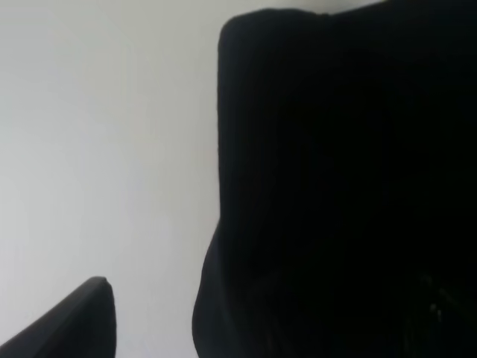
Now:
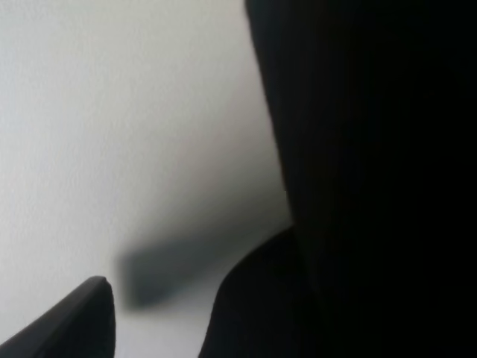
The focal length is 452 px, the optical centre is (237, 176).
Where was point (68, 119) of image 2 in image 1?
[119, 167]
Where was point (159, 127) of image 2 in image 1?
[172, 172]
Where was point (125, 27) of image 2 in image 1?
[157, 116]
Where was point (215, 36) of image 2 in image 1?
[206, 122]
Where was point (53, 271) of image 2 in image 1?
[94, 270]
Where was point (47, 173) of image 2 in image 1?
[100, 201]
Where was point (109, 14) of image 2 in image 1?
[149, 109]
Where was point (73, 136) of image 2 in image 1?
[120, 177]
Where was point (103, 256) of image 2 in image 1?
[128, 259]
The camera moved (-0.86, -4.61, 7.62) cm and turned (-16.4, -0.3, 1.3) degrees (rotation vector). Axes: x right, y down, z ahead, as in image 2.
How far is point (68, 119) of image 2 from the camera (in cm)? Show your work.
Same point in image 1: (119, 167)
Lens distortion: small
Without the rotation = (119, 167) rotated by (16.4, 0.3, -1.3) degrees = (114, 36)
Disparity in y = 36 - 119 = -83 px
Pixels from centre = 36 - 176 = -140 px
Depth = (focal length · move down - pixels from centre · move ahead) / disparity = (452 · (-4.61) - (-140) · 7.62) / (-83) = (-2083.72 - (-1066.8)) / (-83) = -1016.92 / (-83) = 12.3 cm
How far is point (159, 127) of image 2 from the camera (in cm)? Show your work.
Same point in image 1: (172, 172)
Lens distortion: small
Without the rotation = (172, 172) rotated by (16.4, 0.3, -1.3) degrees = (170, 40)
Disparity in y = 40 - 127 = -87 px
Pixels from centre = 40 - 176 = -136 px
Depth = (focal length · move down - pixels from centre · move ahead) / disparity = (452 · (-4.61) - (-136) · 7.62) / (-87) = (-2083.72 - (-1036.32)) / (-87) = -1047.4 / (-87) = 12.0 cm
